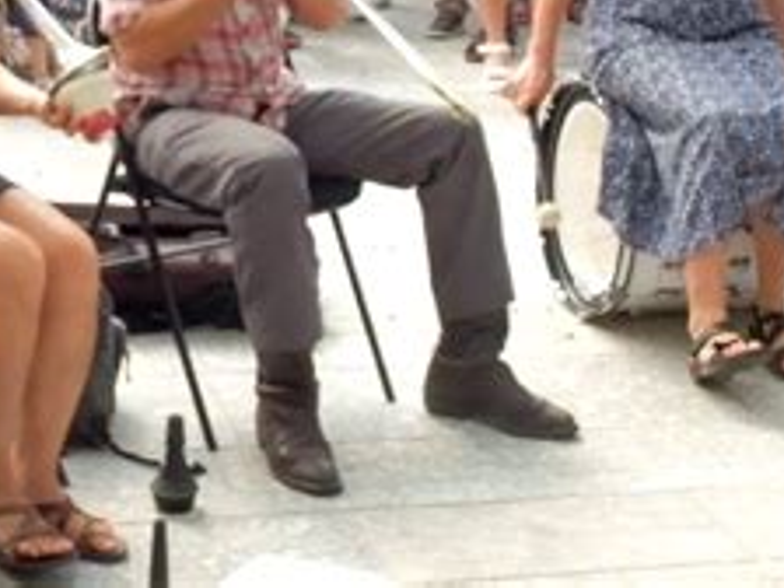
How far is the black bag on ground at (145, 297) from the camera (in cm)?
504.7
